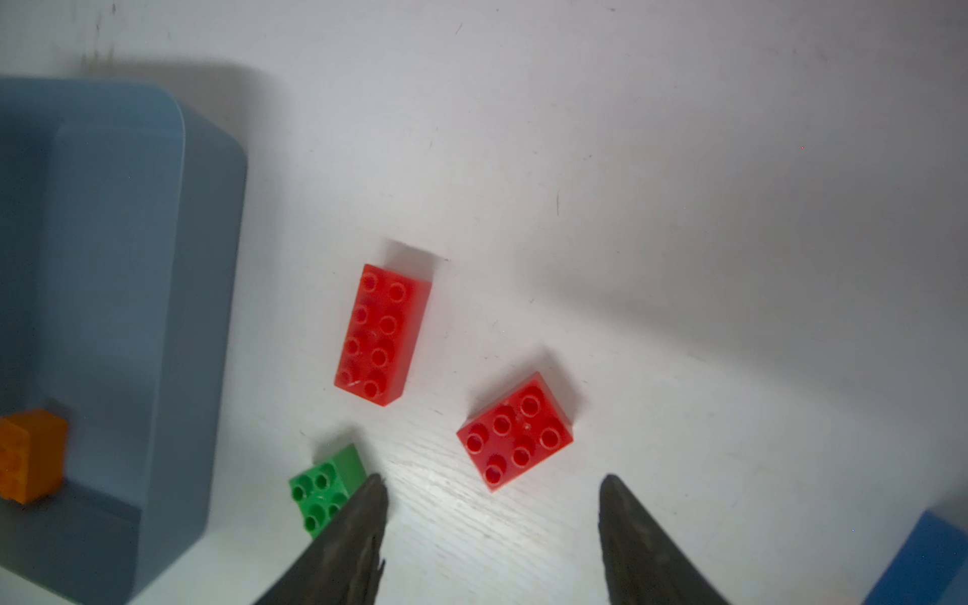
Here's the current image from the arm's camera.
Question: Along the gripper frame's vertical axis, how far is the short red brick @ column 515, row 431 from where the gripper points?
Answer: 36 mm down

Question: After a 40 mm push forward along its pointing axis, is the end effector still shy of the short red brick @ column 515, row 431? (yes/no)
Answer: Yes

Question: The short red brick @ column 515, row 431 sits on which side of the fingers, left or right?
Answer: Right

